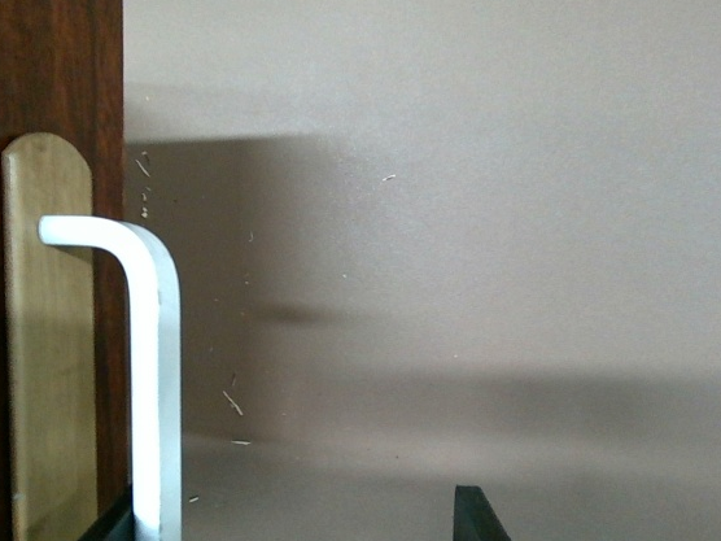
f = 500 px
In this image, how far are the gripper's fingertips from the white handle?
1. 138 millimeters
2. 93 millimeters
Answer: 2.
